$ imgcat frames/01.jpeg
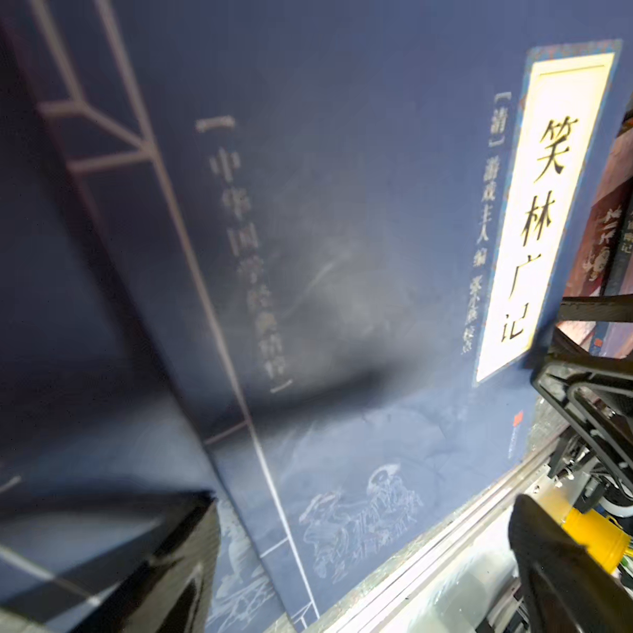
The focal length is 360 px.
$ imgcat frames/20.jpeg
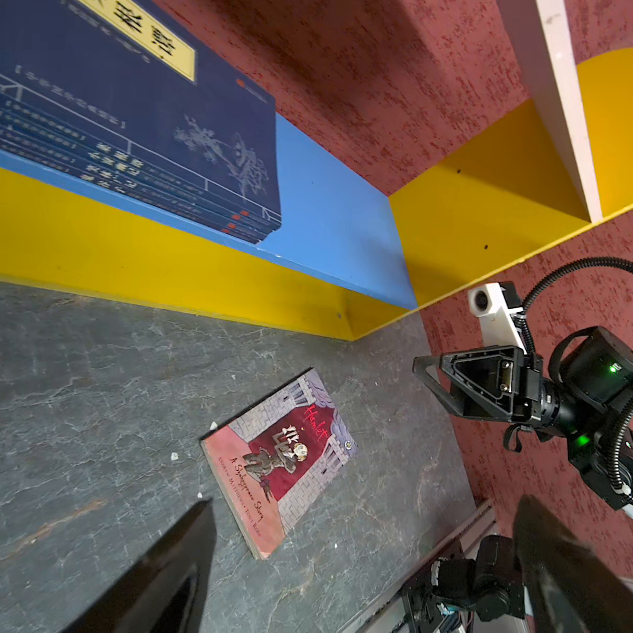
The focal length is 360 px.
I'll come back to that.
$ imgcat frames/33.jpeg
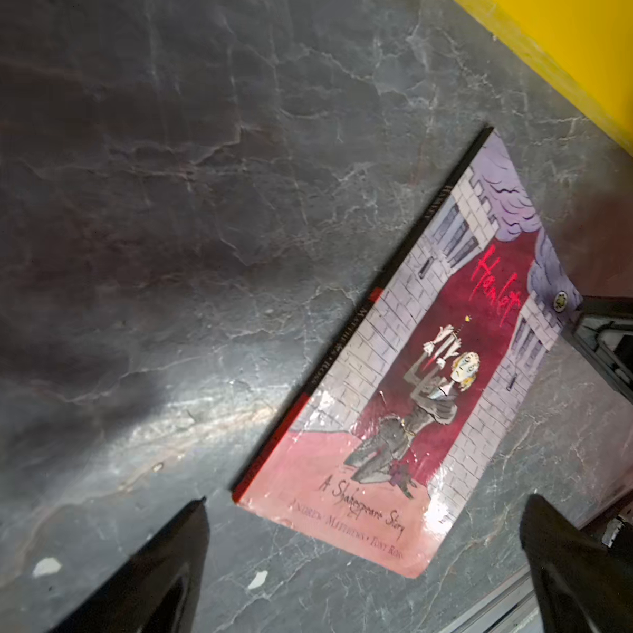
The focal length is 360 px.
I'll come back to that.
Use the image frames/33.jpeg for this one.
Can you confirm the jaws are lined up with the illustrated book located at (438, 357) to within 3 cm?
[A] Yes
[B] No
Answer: B
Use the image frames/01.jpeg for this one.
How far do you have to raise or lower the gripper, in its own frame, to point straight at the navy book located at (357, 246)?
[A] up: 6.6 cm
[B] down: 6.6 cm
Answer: A
